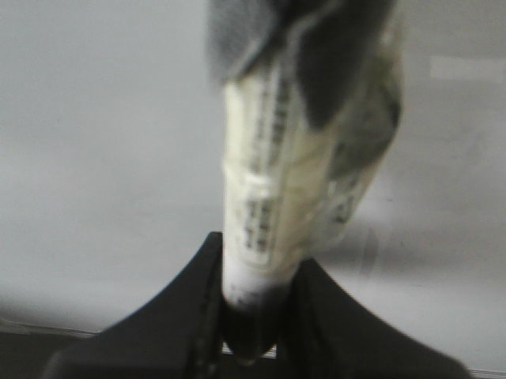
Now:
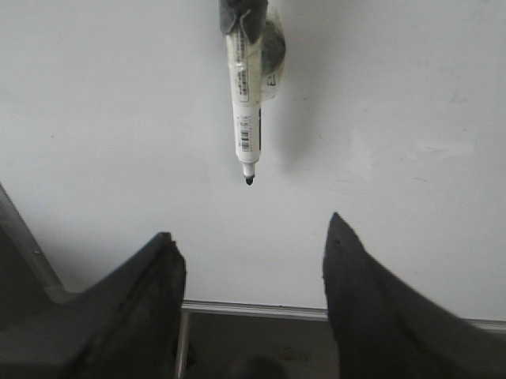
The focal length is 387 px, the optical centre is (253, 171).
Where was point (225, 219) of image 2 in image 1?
hidden
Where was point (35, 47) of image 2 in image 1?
out of view
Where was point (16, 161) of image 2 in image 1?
out of view
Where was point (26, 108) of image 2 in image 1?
out of view
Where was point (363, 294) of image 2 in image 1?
on the gripper
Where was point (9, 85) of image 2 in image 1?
out of view
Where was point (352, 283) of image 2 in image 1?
on the gripper
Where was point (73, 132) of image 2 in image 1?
out of view
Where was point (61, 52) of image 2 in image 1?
out of view
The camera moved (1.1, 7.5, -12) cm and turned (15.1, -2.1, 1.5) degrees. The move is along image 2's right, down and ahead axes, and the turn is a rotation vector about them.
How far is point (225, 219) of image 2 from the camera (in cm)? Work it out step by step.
Same point in image 1: hidden, so can't triangulate
Depth by eye ~ 28.0 cm
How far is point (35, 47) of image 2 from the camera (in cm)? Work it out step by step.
Same point in image 1: out of view, so can't triangulate
Depth by eye ~ 20.3 cm
